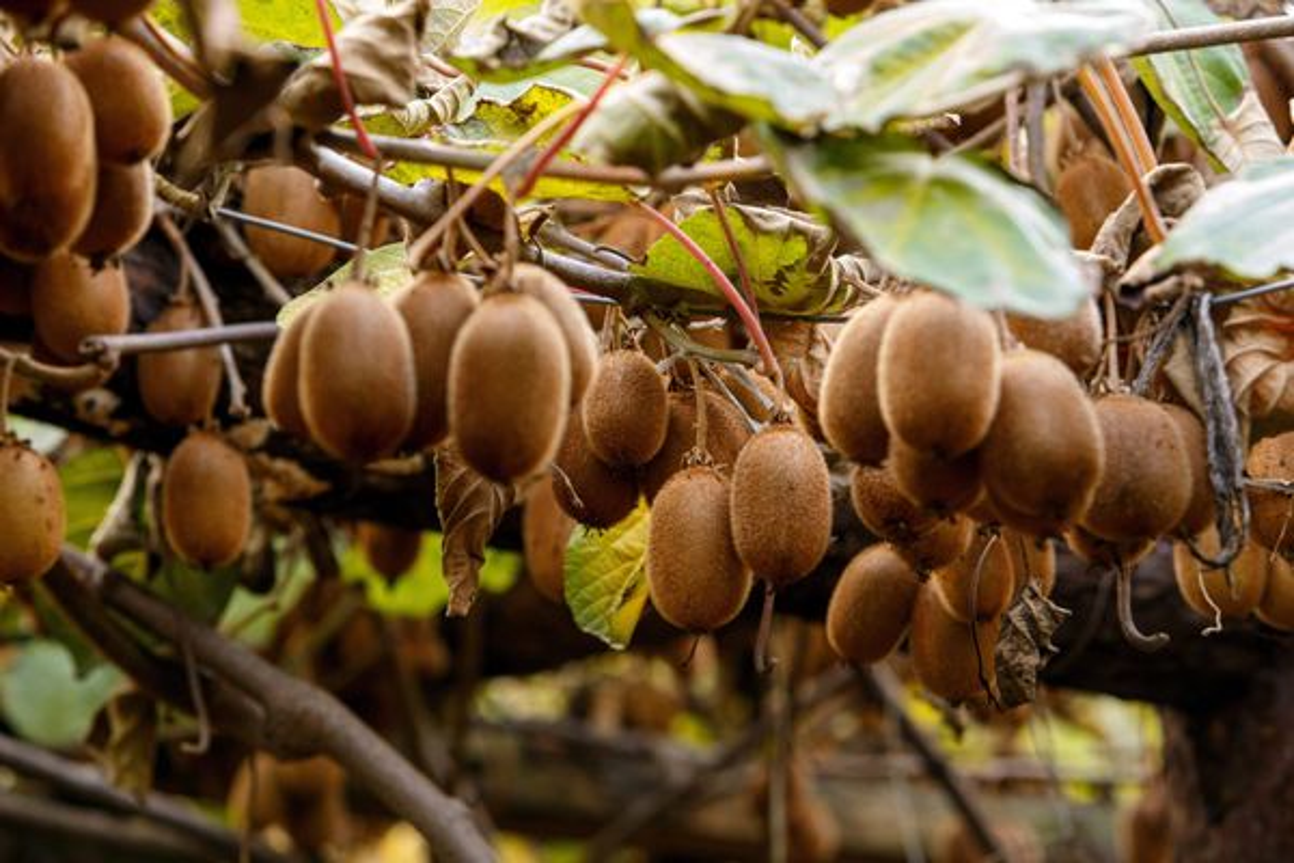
**Which is the far one, the curled dry leaf at x=466, y=523 or the brown fuzzy kiwi at x=510, y=387?**
The curled dry leaf

**Guess how far the large green leaf with pale edge at x=943, y=221 is from the lens. Answer in inches.**
33 in

**Distance of the curled dry leaf at x=466, y=523 relative to the large green leaf with pale edge at x=943, y=221, in inches?**
14 in

**closer one? pixel x=956, y=44 / pixel x=594, y=421**
Pixel x=956, y=44

